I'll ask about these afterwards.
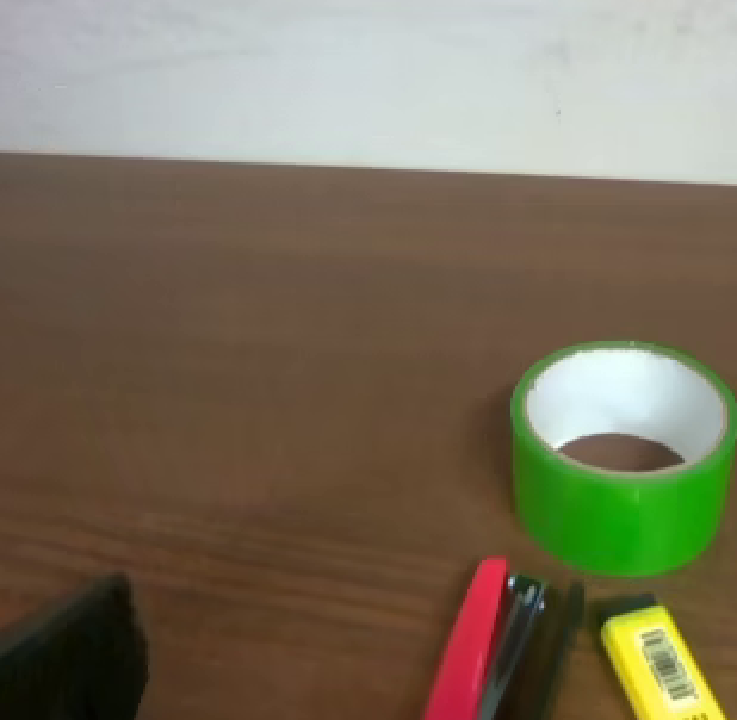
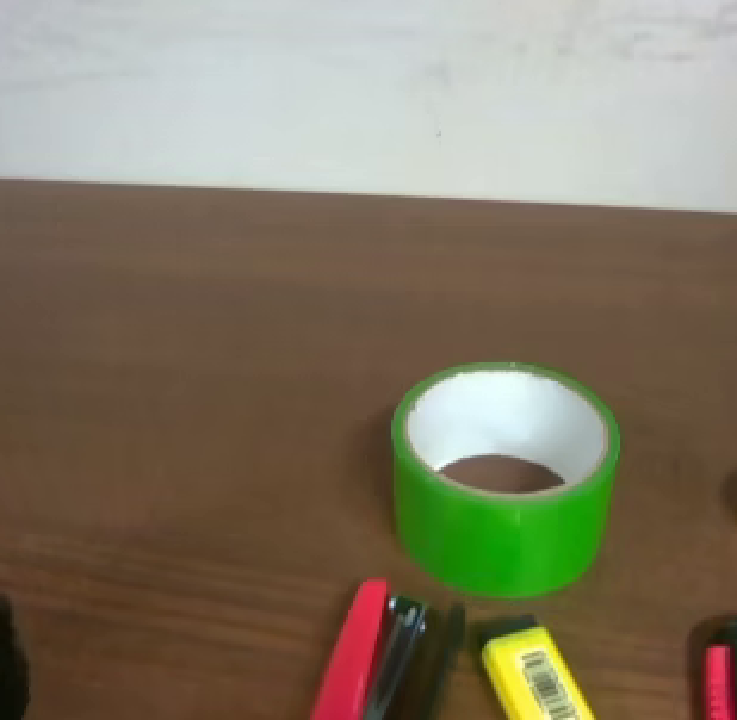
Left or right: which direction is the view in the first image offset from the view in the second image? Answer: left
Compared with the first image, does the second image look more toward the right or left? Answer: right
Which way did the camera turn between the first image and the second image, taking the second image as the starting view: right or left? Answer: left
